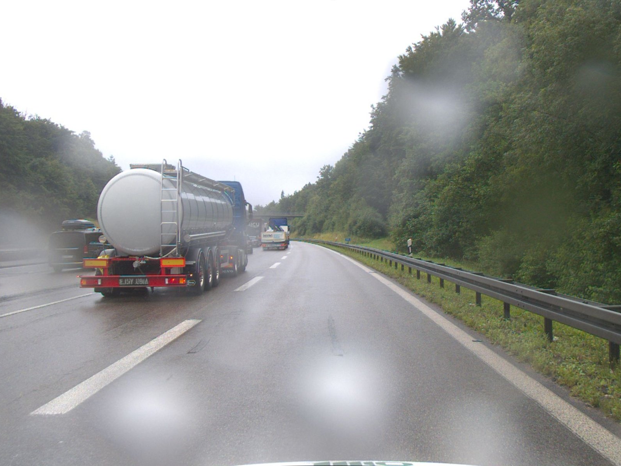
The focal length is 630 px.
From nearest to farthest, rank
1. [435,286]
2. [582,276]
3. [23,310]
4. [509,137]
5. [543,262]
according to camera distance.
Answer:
1. [23,310]
2. [435,286]
3. [582,276]
4. [543,262]
5. [509,137]

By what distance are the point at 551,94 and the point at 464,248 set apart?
1932 centimetres

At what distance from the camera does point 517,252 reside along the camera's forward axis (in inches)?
1050

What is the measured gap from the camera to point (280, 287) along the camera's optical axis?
18110mm

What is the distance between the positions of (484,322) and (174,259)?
746cm

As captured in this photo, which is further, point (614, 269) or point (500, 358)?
point (614, 269)

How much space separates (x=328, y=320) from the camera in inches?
436

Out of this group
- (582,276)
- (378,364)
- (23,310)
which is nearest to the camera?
(378,364)

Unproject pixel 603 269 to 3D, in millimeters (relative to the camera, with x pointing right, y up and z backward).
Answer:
(8262, -979, -17406)

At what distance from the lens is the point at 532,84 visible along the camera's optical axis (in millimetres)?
21734

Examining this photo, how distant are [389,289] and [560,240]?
676 cm

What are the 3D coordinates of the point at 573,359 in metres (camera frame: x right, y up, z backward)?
(3.03, -1.39, -7.15)

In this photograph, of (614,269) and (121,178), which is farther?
(614,269)

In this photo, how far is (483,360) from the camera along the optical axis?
7.60m

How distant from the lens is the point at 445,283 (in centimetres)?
1664

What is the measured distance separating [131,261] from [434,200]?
104ft

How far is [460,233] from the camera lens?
1475 inches

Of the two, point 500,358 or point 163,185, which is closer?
point 500,358

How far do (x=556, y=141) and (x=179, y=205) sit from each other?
41.7 ft

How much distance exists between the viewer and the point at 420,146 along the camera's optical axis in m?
49.9

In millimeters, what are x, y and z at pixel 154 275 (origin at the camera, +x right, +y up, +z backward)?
(-3966, -1029, -16106)

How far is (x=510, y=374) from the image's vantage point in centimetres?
679

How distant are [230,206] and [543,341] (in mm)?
17443
